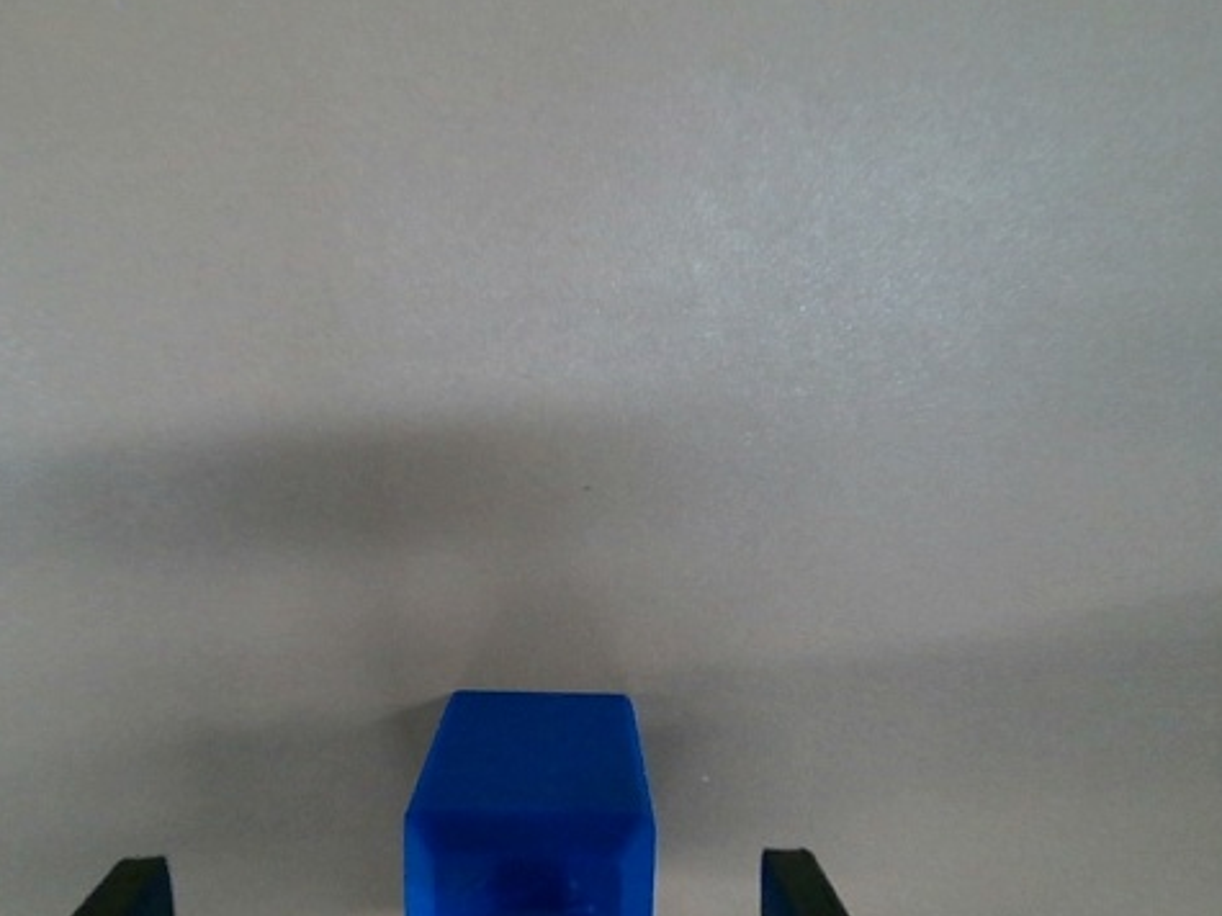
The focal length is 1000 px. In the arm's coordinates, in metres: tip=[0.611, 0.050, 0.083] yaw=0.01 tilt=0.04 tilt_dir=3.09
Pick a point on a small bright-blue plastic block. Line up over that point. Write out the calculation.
Small bright-blue plastic block: pixel (531, 814)
Spot straight below the gripper: (498, 757)
Offset right in the image ≈ 0.007 m
Offset up in the image ≈ -0.005 m
Image right, in the arm's axes = (cos(yaw), sin(yaw)) = (cos(0.01), sin(0.01)) = (1.000, 0.010)
Image up, in the arm's axes = (-sin(yaw), cos(yaw)) = (-0.010, 1.000)
Move = offset right × image right + offset up × image up = 0.007 × (1.000, 0.010) + (-0.005) × (-0.010, 1.000) = (0.007, -0.005) m
Target = tip + move = (0.611, 0.050) + (0.007, -0.005) = (0.618, 0.045) m
Distance to move = √(0.007² + (-0.005)²) = 0.009 m
Lined up before moving (within 0.02 m)? 0.009 < 0.02, so yes
